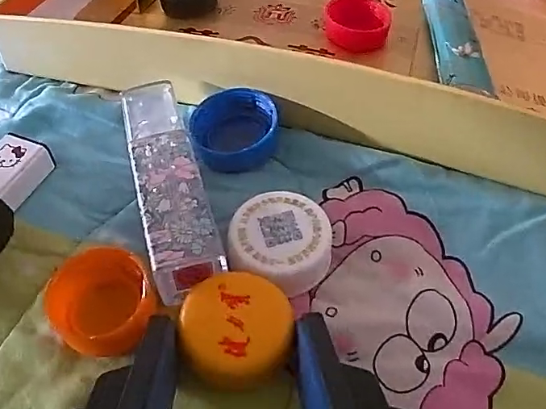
Question: Verify: width of the orange bottle cap seen at (236, 319) > 0.5 inches?
Answer: Yes.

Question: Estimate depth: the orange bottle cap seen at (236, 319). Round it.
Answer: It's about 5 inches away.

